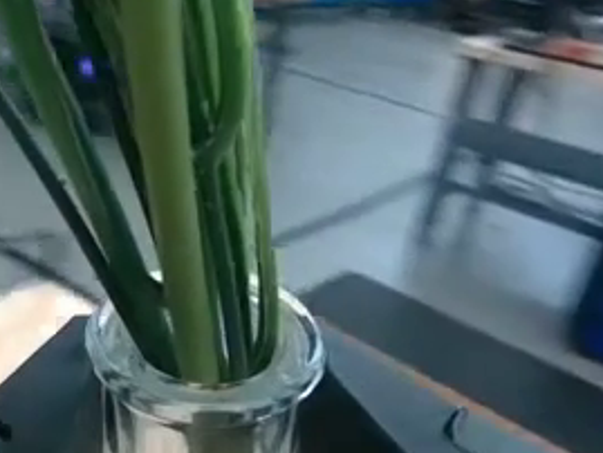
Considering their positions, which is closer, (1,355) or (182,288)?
(182,288)

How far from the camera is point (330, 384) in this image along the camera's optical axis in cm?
9.0

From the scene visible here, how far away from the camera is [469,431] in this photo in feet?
0.248

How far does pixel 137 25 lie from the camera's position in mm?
70

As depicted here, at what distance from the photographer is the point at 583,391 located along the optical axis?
247.8 centimetres

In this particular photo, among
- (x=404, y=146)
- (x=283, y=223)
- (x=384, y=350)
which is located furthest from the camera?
(x=404, y=146)

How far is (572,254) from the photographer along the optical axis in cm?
349.5

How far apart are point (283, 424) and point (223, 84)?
4.4cm

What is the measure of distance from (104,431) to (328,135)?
3.988 metres

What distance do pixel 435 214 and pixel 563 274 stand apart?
550mm

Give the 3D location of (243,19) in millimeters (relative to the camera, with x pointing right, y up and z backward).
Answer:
(-7, 23, -82)

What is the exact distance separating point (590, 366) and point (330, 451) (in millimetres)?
2719

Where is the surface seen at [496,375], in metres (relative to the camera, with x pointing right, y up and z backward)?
(0.581, -0.459, -2.426)

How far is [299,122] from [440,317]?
1.812 meters

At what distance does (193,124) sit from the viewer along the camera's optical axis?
8.1 centimetres

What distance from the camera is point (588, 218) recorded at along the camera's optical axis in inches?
130.54

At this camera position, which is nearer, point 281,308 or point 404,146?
point 281,308

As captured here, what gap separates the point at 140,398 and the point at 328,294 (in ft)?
8.363

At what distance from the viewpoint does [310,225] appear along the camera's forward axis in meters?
3.144

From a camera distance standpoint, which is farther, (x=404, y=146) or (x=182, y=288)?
(x=404, y=146)

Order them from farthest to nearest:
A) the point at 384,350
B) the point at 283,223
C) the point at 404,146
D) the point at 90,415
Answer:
the point at 404,146, the point at 283,223, the point at 384,350, the point at 90,415

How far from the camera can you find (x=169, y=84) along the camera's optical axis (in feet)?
0.243

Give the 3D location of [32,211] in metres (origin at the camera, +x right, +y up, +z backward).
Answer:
(-1.053, 0.059, -2.740)
